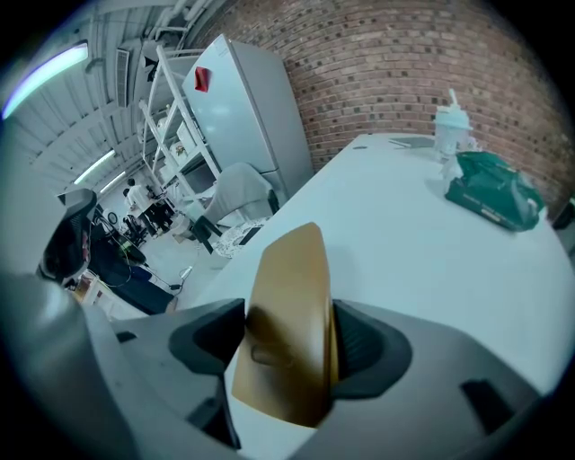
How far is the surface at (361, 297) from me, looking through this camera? Maybe 107mm.
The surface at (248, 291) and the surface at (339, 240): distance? I get 126mm.
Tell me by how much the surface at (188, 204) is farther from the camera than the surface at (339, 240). The surface at (188, 204) is farther by 1811mm.
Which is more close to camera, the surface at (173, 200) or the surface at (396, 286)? The surface at (396, 286) is closer to the camera.
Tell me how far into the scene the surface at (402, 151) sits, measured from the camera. The camera is 335mm from the surface at (402, 151).
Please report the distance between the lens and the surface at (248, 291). 148mm or so.
